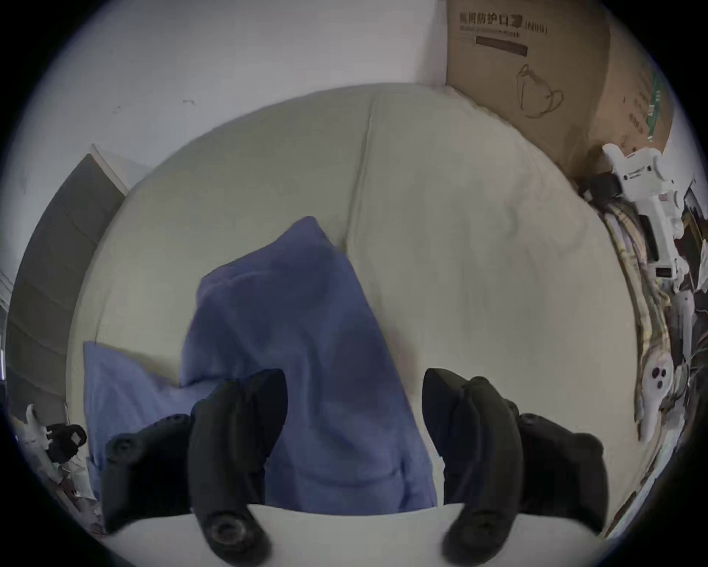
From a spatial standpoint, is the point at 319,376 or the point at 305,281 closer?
the point at 319,376

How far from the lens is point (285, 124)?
34.8 cm

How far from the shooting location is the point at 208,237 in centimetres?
20.9

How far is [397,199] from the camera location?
19.3 cm

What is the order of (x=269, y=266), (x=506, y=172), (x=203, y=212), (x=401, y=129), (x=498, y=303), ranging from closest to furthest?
(x=498, y=303) < (x=269, y=266) < (x=506, y=172) < (x=203, y=212) < (x=401, y=129)

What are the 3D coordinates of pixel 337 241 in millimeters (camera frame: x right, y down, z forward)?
(-14, -37, 177)

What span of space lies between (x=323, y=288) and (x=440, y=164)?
0.208m

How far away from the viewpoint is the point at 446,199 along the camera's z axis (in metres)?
0.188

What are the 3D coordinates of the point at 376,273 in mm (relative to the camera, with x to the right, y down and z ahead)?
(17, -8, 158)

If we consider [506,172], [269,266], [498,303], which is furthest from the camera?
[506,172]

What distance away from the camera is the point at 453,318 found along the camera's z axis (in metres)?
0.136

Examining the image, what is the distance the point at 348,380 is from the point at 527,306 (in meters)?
0.150

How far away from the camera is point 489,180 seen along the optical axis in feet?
0.652

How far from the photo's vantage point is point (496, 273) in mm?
146

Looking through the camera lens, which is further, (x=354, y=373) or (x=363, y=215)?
(x=363, y=215)

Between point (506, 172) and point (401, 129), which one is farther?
point (401, 129)

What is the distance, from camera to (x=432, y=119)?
0.291 meters

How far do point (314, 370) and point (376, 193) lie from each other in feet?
0.564

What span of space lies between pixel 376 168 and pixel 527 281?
7.80 inches

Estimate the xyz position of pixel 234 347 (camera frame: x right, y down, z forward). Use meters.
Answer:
(-0.094, 0.050, 0.144)

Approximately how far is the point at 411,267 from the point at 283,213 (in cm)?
14.2

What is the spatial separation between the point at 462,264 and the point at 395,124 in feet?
0.925

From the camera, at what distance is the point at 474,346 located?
0.409 feet
